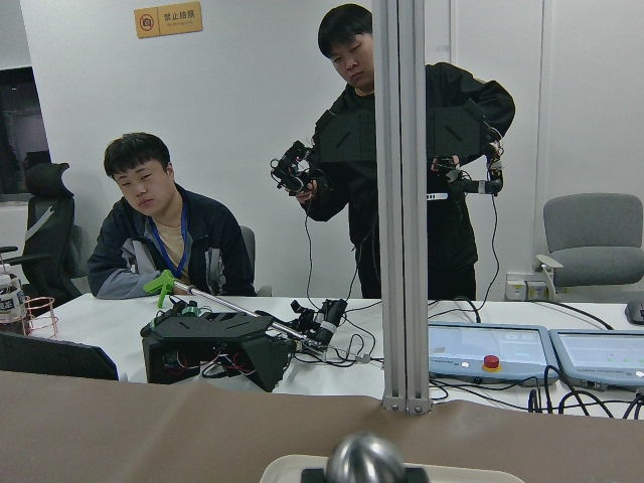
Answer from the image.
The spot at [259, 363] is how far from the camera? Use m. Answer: approx. 0.92 m
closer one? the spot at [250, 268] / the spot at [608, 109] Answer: the spot at [250, 268]
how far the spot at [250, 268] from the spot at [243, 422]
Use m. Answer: approx. 1.00 m
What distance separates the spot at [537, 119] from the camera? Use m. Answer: approx. 2.38 m
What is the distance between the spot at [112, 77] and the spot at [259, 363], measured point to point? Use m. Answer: approx. 2.49 m
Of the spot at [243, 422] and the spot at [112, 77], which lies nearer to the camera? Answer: the spot at [243, 422]
